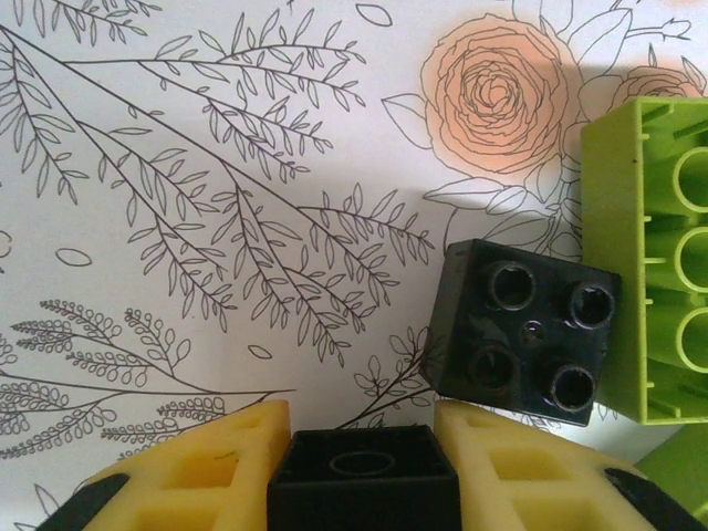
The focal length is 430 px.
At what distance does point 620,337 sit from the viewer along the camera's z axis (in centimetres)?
8.7

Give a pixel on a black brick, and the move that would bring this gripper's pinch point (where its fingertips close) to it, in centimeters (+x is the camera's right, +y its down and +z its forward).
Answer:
[364,479], offset (-0.1, 0.0, -2.5)

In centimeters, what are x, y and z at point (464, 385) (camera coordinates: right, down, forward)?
(2.1, 2.3, 8.4)

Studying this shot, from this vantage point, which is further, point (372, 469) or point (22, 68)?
point (22, 68)

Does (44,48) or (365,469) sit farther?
(44,48)

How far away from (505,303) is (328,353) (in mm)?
42

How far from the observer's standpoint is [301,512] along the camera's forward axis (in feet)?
0.219

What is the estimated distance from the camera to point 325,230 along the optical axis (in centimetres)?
10.1

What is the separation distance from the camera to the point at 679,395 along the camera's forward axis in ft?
0.290

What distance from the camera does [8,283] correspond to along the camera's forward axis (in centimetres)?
9.6

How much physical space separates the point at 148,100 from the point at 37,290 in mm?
50

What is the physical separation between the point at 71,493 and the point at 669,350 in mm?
133

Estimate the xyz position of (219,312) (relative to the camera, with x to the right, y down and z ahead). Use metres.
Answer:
(-0.032, 0.011, 0.100)

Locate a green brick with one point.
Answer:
[653,260]

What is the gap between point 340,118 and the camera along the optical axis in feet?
0.334

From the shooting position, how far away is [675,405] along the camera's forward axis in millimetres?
86

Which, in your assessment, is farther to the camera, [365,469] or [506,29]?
[506,29]

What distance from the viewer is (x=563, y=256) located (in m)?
0.105

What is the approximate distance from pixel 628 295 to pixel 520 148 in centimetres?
4.2
